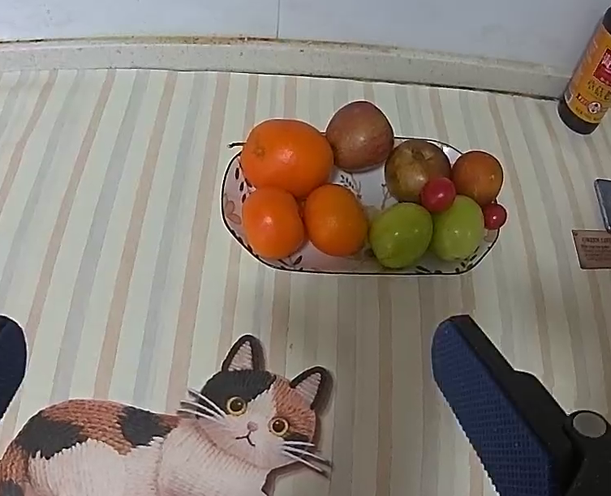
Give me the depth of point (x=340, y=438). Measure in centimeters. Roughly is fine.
40 cm
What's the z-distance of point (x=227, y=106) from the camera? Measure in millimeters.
548 mm
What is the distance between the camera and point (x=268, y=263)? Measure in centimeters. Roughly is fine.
43 cm
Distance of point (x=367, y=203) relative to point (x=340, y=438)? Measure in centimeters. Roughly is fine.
23 cm
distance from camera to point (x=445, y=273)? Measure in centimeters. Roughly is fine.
44 cm
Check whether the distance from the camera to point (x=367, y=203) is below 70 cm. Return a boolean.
true
